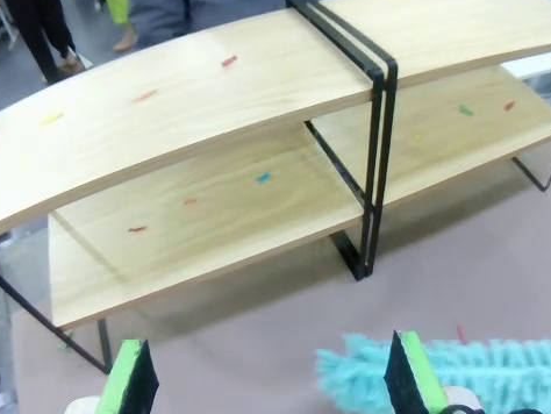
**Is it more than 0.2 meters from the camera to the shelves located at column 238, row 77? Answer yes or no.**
Yes.

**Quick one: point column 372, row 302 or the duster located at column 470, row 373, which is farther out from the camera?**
Point column 372, row 302.

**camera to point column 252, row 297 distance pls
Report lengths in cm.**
61.9 centimeters.

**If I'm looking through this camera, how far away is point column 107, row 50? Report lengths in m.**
2.719 meters.

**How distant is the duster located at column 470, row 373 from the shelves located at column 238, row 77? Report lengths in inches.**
13.3 inches.

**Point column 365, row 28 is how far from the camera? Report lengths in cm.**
43.1 centimeters.

